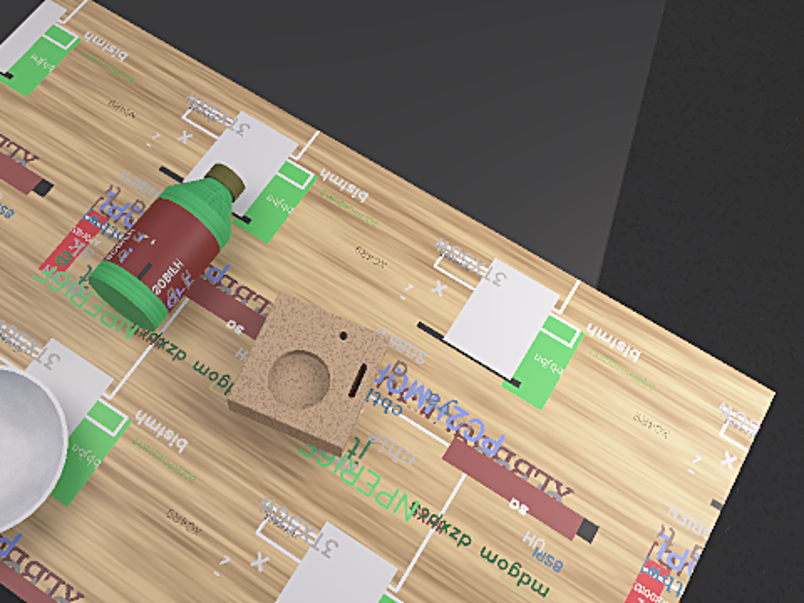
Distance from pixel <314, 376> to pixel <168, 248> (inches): 5.4in
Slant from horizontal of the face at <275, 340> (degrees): 0 degrees
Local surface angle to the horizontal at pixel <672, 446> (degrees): 0 degrees
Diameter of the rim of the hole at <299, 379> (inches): 1.7in
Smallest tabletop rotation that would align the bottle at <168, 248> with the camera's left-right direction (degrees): 58 degrees
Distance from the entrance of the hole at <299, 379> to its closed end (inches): 0.4in
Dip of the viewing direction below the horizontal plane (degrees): 66 degrees
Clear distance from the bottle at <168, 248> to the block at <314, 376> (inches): 2.2in
